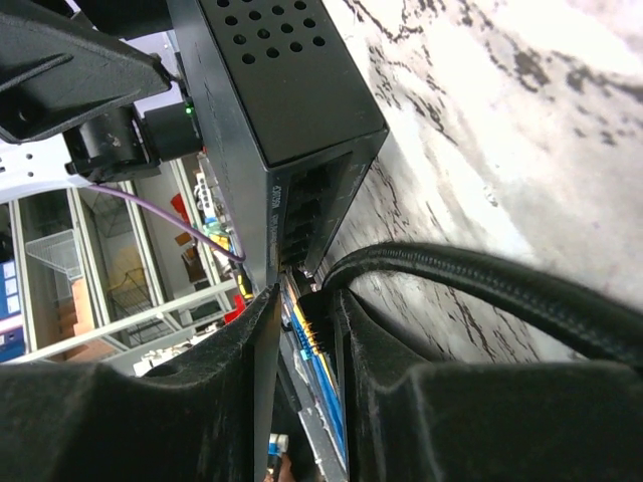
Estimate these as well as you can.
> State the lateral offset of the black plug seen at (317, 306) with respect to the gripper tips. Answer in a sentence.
The arm's lateral step to align the jaws with the black plug seen at (317, 306) is 3 mm to the right.
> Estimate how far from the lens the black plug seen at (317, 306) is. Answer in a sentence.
Relative to the camera, the black plug seen at (317, 306) sits at a depth of 148 mm.
